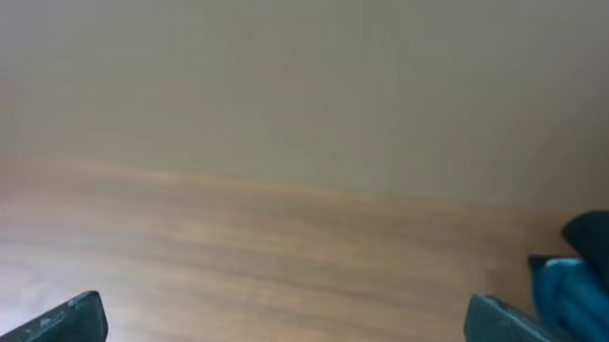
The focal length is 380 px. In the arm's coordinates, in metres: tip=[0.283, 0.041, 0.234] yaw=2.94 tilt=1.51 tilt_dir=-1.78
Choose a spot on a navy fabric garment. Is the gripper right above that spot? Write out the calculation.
Navy fabric garment: at (579, 310)
Where the gripper would land: below the image
Error right in the image ~ 0.237 m
Error up in the image ~ 0.154 m
Image right, in the arm's axes = (cos(yaw), sin(yaw)) = (cos(2.94), sin(2.94)) = (-0.980, 0.200)
Image up, in the arm's axes = (-sin(yaw), cos(yaw)) = (-0.200, -0.980)
Move = error right * image right + error up * image up = 0.237 * (-0.980, 0.200) + 0.154 * (-0.200, -0.980) = (-0.263, -0.104) m
New position = tip + move = (0.283, 0.041) + (-0.263, -0.104) = (0.020, -0.063) m
Distance to move = sqrt((-0.263)**2 + (-0.104)**2) = 0.283 m
Lined up (within 0.02 m)? 0.283 >= 0.02, so no
